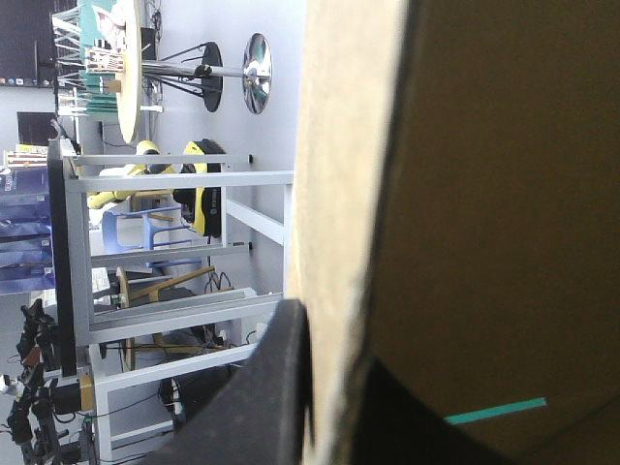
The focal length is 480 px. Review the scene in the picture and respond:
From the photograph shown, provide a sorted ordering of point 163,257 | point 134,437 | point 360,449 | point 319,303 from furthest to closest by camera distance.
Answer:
point 163,257 > point 134,437 > point 319,303 > point 360,449

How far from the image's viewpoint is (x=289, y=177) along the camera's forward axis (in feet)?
7.775

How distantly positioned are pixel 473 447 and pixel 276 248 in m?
2.979

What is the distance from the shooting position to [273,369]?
3.30 inches

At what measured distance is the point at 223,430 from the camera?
0.216ft

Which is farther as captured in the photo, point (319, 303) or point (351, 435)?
point (319, 303)

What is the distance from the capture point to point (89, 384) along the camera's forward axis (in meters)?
2.007

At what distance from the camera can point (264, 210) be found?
3.078 metres

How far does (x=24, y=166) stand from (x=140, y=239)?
7.078ft

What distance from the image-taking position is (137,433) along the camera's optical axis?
97.12 inches

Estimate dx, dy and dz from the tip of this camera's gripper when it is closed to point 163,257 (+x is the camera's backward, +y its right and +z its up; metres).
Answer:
(-3.448, -1.064, -0.329)

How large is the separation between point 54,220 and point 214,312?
31.22 inches

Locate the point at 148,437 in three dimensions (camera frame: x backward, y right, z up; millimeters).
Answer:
(-2566, -835, -1215)

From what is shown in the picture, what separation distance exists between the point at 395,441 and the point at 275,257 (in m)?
3.008

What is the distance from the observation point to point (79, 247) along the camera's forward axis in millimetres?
1903

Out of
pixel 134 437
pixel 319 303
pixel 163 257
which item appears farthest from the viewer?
pixel 163 257

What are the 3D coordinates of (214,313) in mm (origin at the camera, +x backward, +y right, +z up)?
(-2213, -422, -484)

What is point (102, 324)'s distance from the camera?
2.048 m

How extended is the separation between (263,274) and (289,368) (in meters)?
3.236

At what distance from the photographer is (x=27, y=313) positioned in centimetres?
260.4

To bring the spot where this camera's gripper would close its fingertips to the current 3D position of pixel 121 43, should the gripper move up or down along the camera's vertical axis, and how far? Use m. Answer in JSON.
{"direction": "up", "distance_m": 0.932}

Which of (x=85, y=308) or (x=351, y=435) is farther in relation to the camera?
(x=85, y=308)

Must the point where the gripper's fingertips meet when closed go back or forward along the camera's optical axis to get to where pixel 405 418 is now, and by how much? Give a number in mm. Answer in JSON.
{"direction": "back", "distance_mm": 52}

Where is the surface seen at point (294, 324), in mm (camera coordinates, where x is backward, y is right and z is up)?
(-101, -2, -24)

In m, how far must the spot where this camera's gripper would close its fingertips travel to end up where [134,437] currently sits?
2.802

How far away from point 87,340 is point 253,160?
5.432ft

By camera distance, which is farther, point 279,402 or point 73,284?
point 73,284
